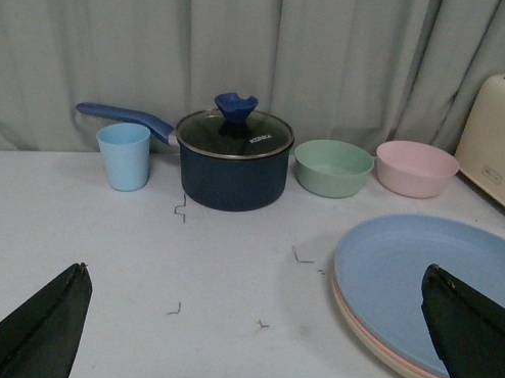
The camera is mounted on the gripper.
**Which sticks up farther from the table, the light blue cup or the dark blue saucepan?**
It's the dark blue saucepan.

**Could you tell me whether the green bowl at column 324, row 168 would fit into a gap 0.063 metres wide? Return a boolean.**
false

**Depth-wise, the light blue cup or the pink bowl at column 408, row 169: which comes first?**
I'd say the light blue cup.

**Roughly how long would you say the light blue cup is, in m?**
Approximately 0.101 metres.

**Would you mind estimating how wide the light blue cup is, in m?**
Maybe 0.065 metres.

